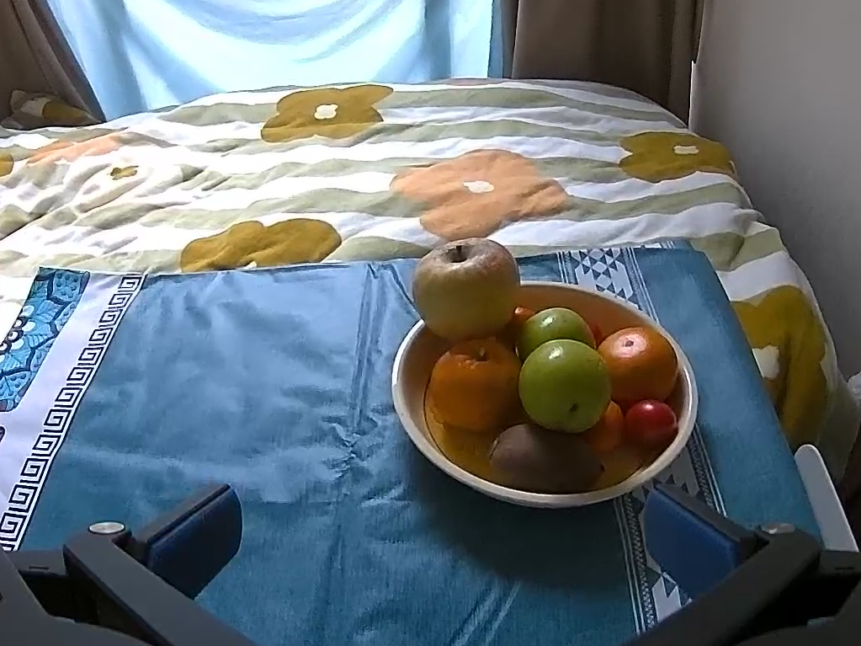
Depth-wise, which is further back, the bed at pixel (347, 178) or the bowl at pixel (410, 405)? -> The bed.
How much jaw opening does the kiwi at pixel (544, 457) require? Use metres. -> 0.036 m.
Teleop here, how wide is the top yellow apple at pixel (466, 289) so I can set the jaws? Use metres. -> 0.072 m.
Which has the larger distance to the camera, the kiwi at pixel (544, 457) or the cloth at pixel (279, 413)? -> The cloth.
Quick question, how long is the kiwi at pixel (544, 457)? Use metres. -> 0.066 m.
